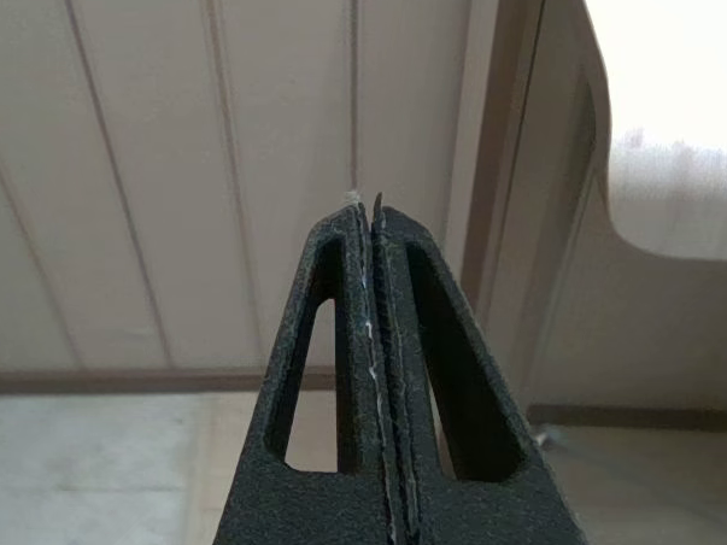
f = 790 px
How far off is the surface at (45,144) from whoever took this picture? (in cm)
74.1
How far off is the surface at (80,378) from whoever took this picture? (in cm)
101.4
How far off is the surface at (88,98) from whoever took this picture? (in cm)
70.8
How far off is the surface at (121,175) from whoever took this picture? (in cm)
77.9
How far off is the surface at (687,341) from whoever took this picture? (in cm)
95.1
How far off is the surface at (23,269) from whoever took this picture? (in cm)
86.5
